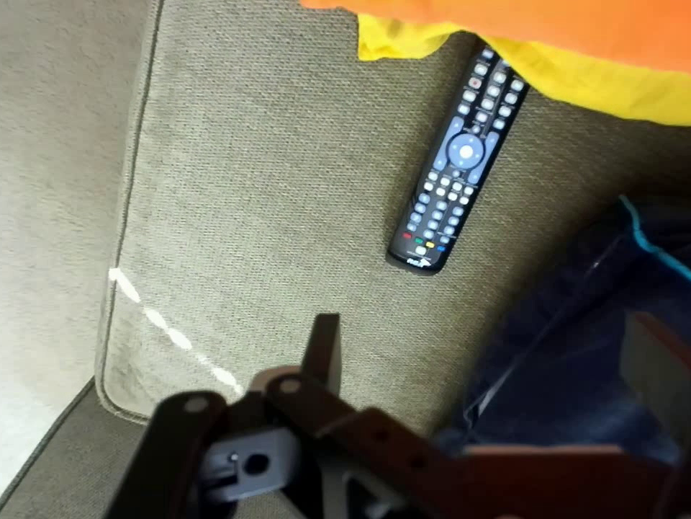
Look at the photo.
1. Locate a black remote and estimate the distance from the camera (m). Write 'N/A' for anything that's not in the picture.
<459, 163>, 0.386 m
